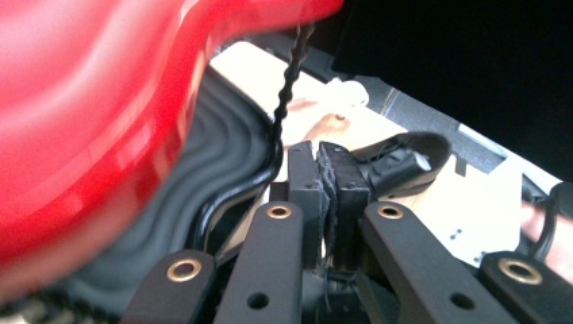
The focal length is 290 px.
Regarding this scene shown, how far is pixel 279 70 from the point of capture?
61.1cm

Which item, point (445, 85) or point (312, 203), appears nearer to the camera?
point (312, 203)

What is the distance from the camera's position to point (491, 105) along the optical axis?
4.181ft

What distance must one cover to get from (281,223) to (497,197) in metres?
0.208

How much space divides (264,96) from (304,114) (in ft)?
0.277

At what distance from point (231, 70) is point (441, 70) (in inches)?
41.55

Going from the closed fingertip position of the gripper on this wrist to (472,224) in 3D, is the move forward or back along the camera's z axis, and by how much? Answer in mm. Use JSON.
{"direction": "forward", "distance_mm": 109}

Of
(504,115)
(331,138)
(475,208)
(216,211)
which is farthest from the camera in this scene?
(504,115)

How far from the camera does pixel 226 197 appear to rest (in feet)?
1.012

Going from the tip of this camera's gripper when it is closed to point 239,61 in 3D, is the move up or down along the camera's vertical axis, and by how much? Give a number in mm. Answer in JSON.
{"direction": "up", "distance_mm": 211}

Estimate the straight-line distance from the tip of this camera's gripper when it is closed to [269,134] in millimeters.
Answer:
261

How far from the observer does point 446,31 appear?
114.3cm

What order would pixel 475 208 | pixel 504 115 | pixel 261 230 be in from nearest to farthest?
pixel 261 230, pixel 475 208, pixel 504 115

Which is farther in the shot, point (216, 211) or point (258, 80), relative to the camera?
point (258, 80)

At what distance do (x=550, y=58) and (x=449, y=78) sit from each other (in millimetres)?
329

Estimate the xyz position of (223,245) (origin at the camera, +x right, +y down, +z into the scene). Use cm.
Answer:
(-8.1, 10.7, 37.7)

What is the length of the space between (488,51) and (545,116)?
1.249ft

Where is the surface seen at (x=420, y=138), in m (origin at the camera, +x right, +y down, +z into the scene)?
(0.205, -0.036, 0.446)

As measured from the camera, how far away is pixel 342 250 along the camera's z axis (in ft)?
0.279

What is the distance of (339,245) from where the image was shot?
84 mm

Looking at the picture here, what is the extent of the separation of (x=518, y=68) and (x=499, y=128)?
1.021 ft

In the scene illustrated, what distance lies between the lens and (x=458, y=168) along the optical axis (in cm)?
55.4

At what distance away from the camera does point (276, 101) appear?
557 mm

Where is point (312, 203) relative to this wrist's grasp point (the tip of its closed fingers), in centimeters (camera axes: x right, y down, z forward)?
(-0.3, 0.9, -3.1)

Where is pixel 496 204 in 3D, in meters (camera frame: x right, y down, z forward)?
(0.152, 0.031, 0.210)

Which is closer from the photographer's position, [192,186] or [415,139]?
[192,186]

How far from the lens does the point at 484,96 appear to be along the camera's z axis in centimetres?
126.0
